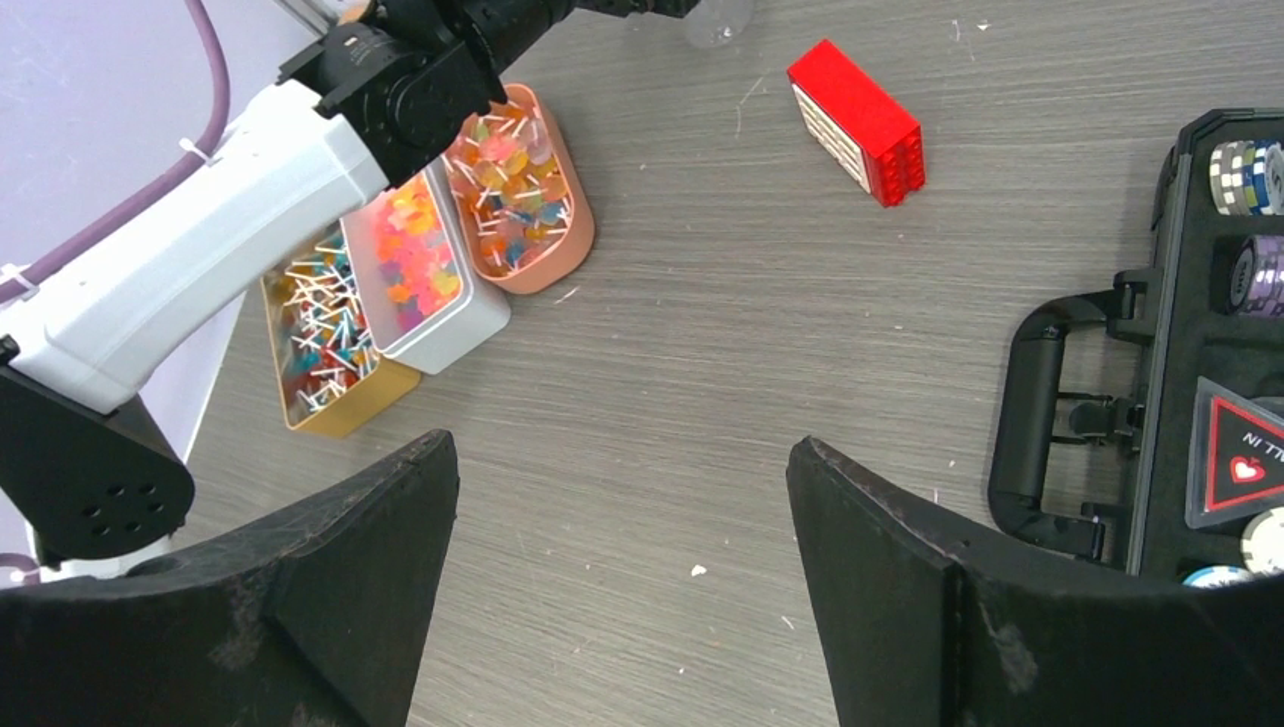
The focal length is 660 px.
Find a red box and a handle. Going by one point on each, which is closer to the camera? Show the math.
Red box: at (862, 127), depth ≈ 39.8 cm
Handle: at (1072, 536), depth ≈ 31.9 cm
Depths: 31.9 < 39.8
Closer to the camera: handle
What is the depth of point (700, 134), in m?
0.525
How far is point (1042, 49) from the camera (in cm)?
42.7
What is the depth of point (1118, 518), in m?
0.306
